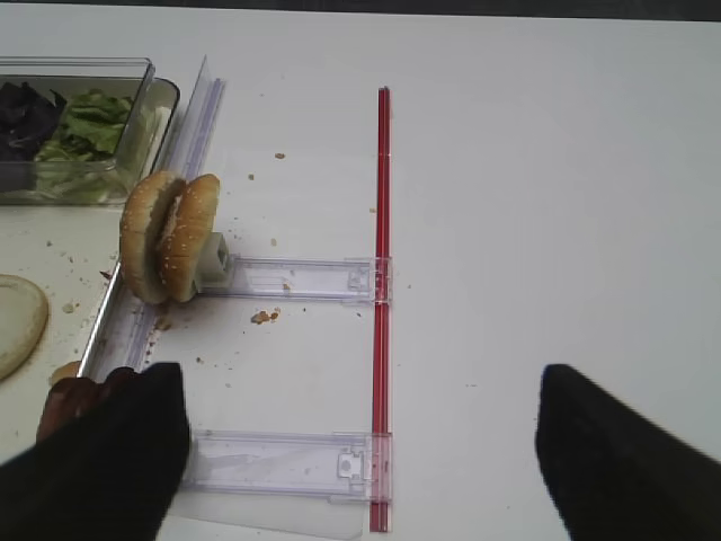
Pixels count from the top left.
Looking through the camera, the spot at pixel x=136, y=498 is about 96 millimetres away.
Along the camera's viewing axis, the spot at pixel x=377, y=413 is 348 millimetres out.
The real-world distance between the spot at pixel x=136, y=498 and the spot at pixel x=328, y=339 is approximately 282 millimetres.
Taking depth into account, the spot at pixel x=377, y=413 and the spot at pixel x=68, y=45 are 510 millimetres apart.
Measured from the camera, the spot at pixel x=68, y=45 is 583 millimetres away.
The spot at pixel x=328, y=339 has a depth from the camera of 378 millimetres.
